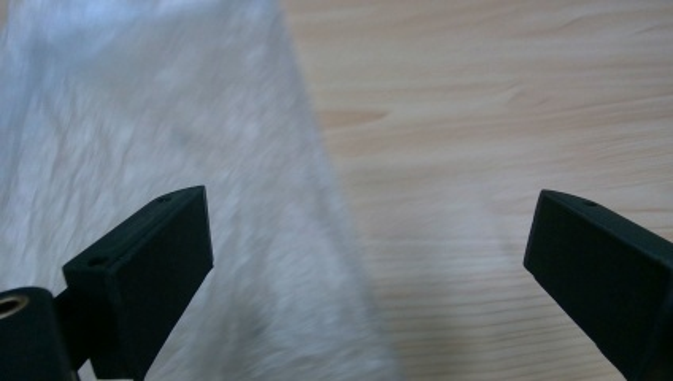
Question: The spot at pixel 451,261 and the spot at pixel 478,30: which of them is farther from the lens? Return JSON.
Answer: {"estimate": "spot at pixel 478,30"}

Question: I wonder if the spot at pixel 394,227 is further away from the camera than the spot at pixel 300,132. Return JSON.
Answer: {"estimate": false}

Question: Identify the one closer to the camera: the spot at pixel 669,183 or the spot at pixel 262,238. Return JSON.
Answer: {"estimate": "spot at pixel 262,238"}

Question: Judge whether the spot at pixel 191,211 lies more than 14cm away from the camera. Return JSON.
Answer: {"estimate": false}

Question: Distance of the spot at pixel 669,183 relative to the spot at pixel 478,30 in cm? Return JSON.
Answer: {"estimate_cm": 12.1}

